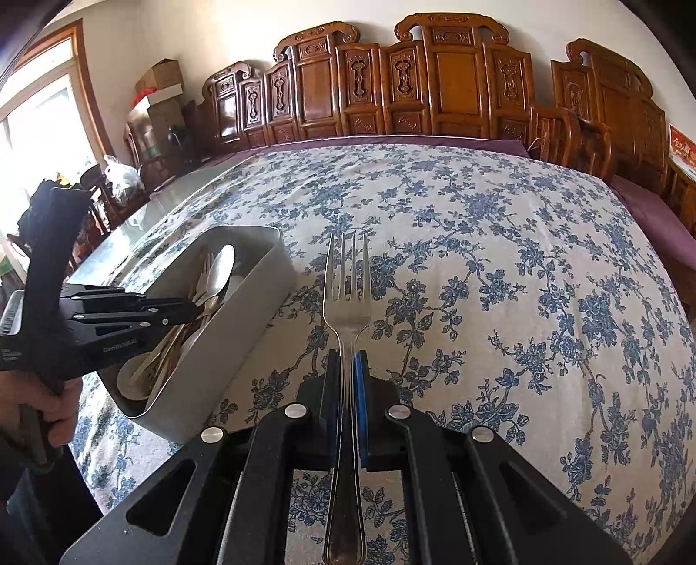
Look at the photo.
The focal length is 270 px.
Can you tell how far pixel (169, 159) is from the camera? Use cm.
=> 141 cm
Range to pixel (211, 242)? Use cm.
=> 27 cm
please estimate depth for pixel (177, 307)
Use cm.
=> 19 cm
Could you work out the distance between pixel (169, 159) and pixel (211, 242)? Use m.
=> 1.81 m
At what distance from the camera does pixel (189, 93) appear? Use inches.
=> 53 in
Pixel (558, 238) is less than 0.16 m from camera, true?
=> no
